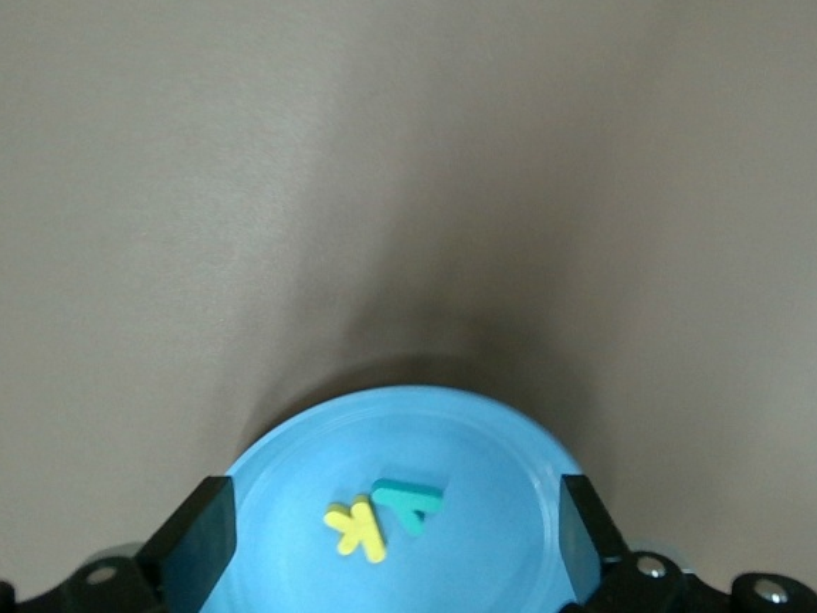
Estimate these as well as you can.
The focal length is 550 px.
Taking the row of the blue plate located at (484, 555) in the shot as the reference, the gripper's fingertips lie above it.
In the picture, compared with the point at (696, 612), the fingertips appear higher.
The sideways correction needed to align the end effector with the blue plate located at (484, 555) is 4 cm right.
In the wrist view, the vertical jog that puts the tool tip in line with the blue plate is 9 cm down.
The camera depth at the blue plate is 28 cm.
